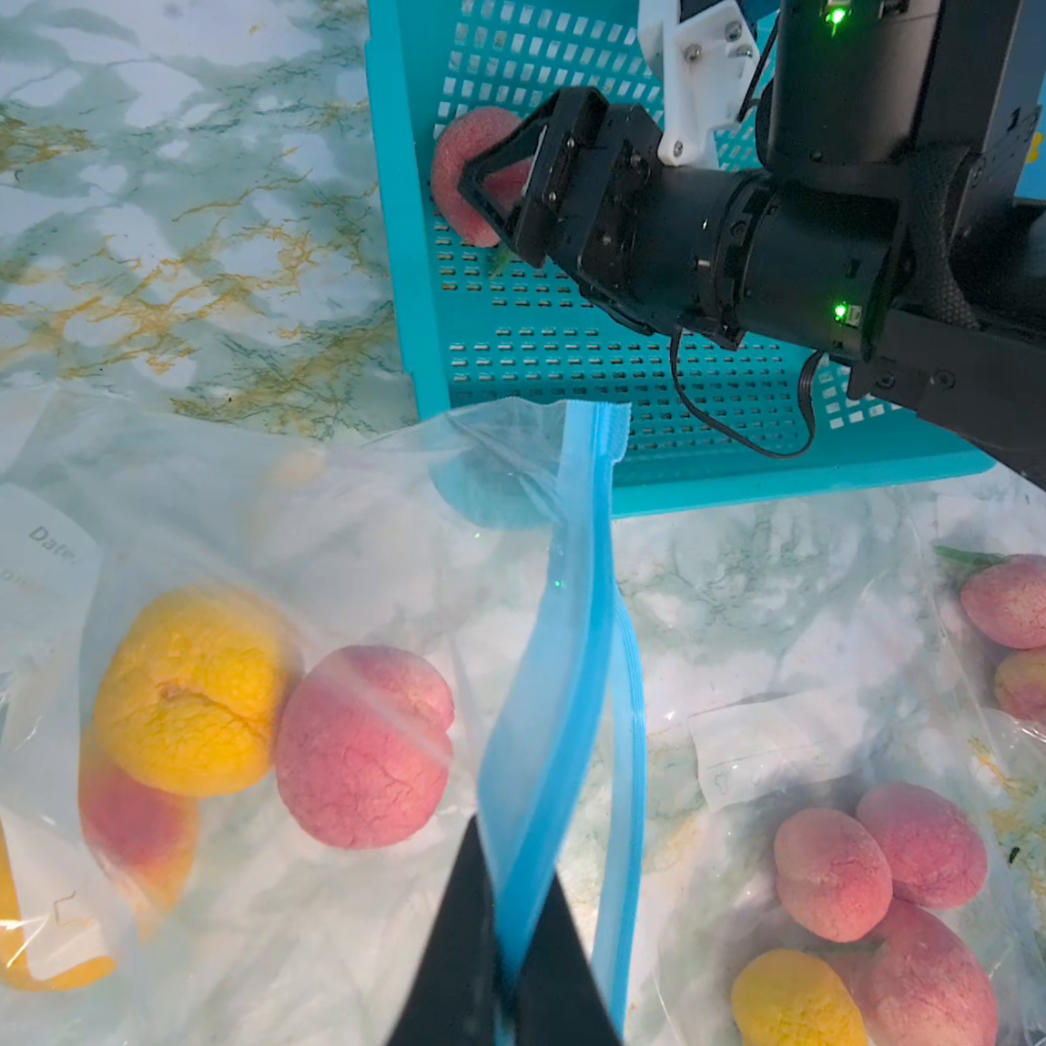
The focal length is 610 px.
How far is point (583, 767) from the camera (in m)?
0.082
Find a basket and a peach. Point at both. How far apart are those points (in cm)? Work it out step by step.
Basket: at (502, 332), depth ≈ 38.1 cm
Peach: at (836, 878), depth ≈ 33.2 cm
Difference in the image plane ≈ 34.2 cm
Depth difference = 38.1 - 33.2 = 4.9 cm
Distance = √(difference in the image plane² + depth difference²) = √(34.2² + 4.9²) = 34.5 cm
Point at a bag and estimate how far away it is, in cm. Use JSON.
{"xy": [240, 893], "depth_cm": 27.4}
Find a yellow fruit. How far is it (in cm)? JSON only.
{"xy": [793, 1007], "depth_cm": 31.3}
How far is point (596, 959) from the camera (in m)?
0.147
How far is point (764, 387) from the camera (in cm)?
44.2
